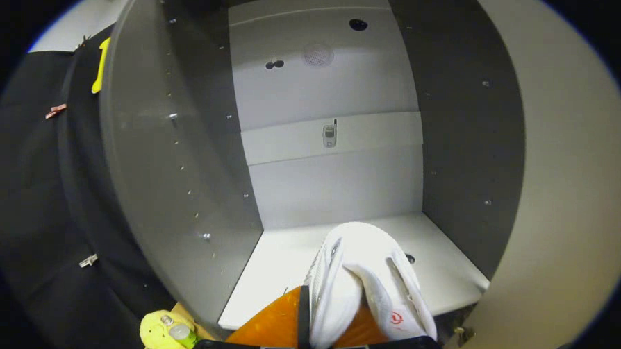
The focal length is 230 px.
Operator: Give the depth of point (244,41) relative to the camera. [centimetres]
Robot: 35.6
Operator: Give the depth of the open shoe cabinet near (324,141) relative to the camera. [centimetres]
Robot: 41.2
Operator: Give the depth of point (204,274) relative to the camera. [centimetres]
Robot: 20.6
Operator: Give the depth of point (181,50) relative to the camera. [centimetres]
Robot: 20.0
